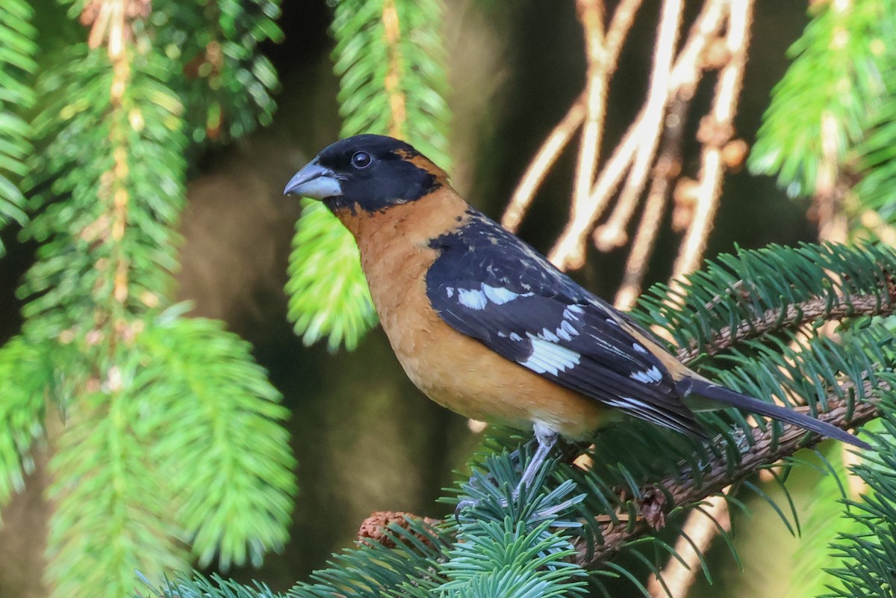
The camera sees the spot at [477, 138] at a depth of 50.4 centimetres.
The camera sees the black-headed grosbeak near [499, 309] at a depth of 35.3 centimetres.
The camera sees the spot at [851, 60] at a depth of 35.6 centimetres.
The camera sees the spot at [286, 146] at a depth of 50.2 centimetres.
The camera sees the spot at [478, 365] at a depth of 34.3 centimetres.
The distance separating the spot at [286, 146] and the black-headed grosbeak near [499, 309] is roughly 18.0 centimetres.
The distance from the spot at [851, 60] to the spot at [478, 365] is 13.6 centimetres.
